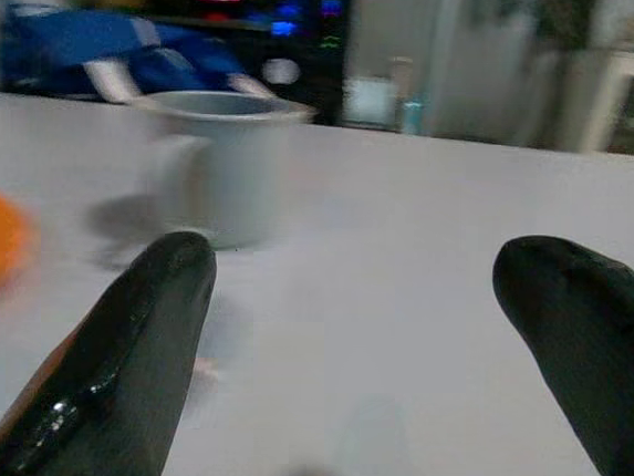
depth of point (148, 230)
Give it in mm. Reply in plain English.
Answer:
Point (148, 230) has a depth from the camera of 277 millimetres.
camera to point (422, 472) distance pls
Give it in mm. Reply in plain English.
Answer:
The distance from the camera to point (422, 472) is 141 millimetres.
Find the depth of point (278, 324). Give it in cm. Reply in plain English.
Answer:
The camera is separated from point (278, 324) by 20.4 centimetres.
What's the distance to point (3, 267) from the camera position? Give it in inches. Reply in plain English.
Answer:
The distance between the lens and point (3, 267) is 8.0 inches.
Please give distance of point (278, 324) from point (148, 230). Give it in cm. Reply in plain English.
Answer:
In the real scene, point (278, 324) and point (148, 230) are separated by 12.1 centimetres, point to point.
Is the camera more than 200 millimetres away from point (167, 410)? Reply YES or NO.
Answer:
NO.
